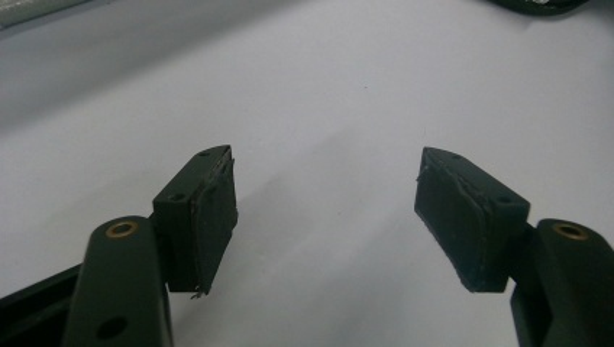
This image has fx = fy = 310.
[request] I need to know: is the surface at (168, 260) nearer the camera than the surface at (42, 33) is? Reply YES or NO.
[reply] YES.
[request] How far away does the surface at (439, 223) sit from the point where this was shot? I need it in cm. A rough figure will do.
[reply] Roughly 9 centimetres.
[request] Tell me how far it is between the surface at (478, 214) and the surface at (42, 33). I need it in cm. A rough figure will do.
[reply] Roughly 18 centimetres in a straight line.
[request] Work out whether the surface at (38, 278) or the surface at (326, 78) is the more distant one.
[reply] The surface at (326, 78) is further away.
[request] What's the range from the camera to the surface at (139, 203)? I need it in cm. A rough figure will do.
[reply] The depth is 12 centimetres.
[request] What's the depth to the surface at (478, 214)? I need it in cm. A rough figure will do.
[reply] Somewhere near 7 centimetres.
